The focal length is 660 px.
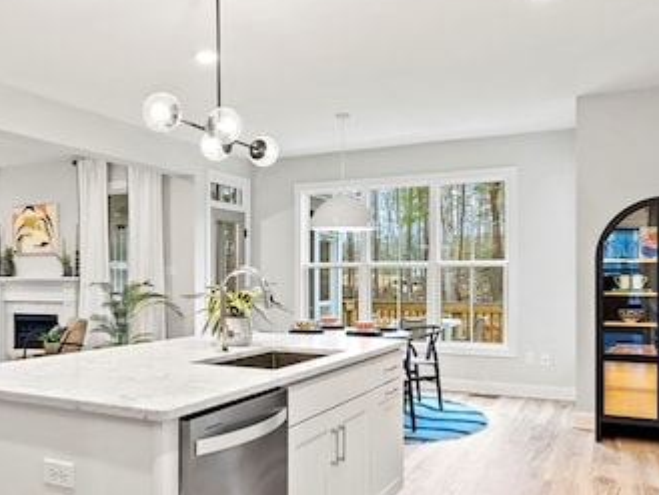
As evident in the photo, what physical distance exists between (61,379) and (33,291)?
7052 mm

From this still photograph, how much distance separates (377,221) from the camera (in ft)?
26.5

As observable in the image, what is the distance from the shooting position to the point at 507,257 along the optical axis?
7.36m

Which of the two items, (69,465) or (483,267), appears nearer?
(69,465)

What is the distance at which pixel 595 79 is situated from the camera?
212 inches

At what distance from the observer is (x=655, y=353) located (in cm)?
521

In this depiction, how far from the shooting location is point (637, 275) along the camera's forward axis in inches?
209

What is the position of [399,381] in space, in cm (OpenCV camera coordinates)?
(37, 74, 363)

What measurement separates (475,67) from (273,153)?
2.14 metres

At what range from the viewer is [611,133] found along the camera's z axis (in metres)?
5.74

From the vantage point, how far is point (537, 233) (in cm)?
722

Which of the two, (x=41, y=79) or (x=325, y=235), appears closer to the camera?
(x=41, y=79)

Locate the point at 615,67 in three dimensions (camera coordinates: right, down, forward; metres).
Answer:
(2.00, -1.26, 5.10)

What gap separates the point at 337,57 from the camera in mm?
4696

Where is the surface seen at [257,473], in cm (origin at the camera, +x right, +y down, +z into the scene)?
(-24, 74, 210)

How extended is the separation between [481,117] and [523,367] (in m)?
2.65

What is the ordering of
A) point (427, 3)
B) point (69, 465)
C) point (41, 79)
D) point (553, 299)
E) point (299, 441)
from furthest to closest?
point (553, 299), point (41, 79), point (427, 3), point (299, 441), point (69, 465)

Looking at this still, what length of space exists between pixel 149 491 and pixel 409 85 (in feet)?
14.3

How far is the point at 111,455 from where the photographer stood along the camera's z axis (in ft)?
5.80

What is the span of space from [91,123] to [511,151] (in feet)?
14.1

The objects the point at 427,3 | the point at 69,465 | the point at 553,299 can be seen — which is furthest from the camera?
the point at 553,299

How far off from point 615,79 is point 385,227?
3.19 metres

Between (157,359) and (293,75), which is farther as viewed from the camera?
(293,75)
